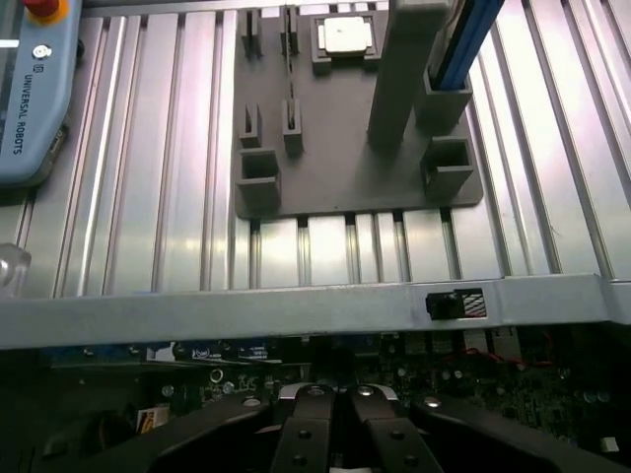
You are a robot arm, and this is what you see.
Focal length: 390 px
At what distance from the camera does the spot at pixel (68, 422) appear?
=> 18.9 cm
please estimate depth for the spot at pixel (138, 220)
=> 32.9 cm
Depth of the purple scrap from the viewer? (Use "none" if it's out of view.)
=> none
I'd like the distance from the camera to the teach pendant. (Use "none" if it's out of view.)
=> 33.7 cm
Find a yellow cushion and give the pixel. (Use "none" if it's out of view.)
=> none
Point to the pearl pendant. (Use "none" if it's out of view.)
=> none
